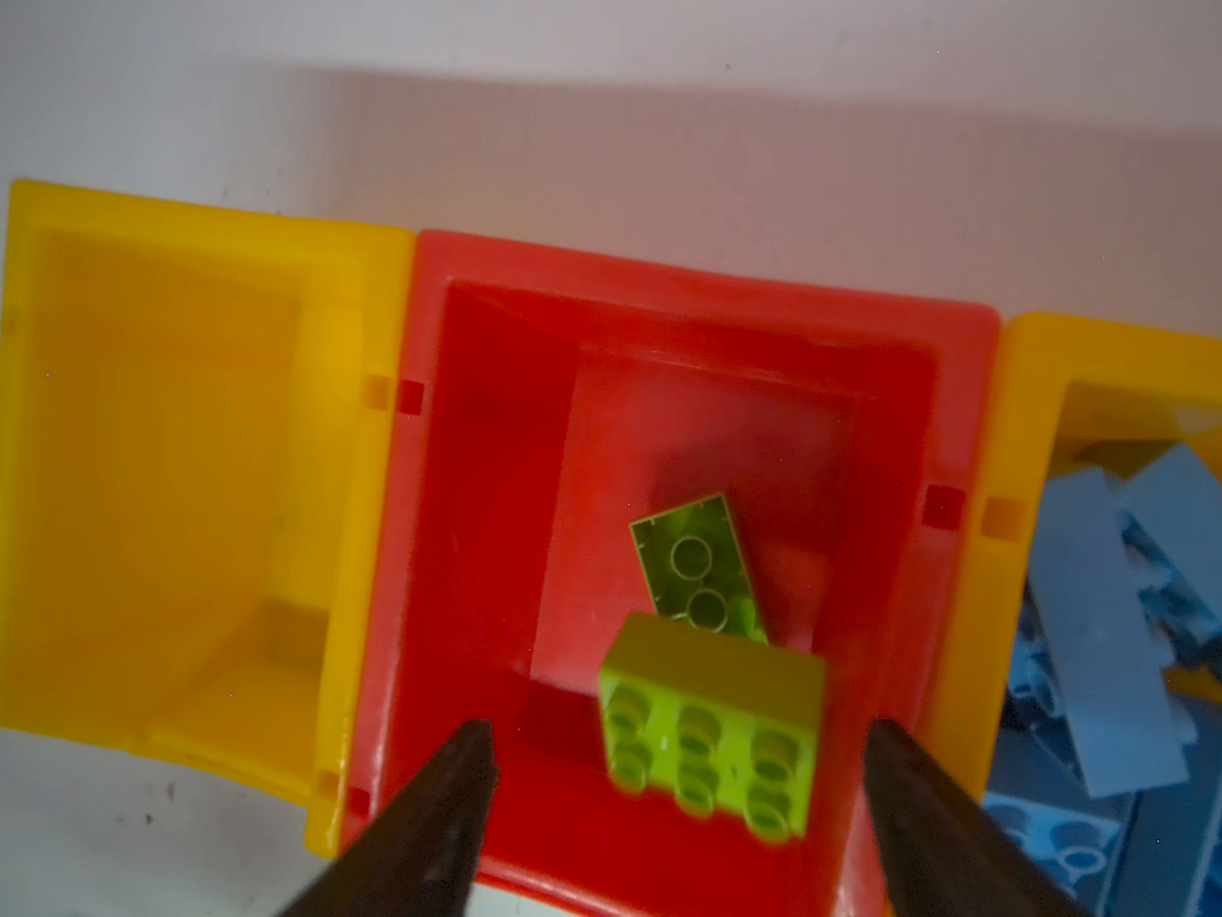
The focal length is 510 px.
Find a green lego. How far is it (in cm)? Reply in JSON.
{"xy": [712, 704], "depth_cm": 11.2}
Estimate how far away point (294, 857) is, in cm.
22.3
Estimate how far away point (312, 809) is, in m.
0.125
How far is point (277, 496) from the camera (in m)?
0.213
